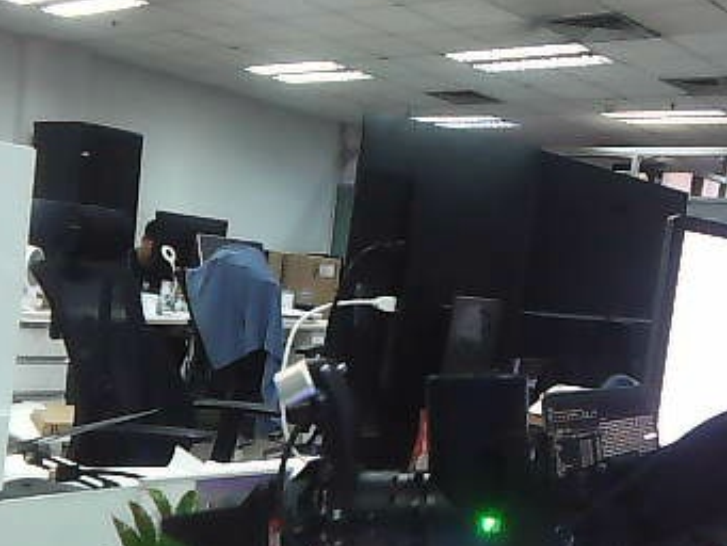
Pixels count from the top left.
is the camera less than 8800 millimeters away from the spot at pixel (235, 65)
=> yes
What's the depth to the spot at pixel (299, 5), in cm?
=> about 572.4 centimeters
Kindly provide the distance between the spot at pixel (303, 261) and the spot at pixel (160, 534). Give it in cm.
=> about 569.9 centimeters
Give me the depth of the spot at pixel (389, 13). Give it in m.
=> about 5.695 meters
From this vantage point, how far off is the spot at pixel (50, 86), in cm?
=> about 677.0 centimeters
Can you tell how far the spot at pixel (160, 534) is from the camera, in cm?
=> about 59.9 centimeters
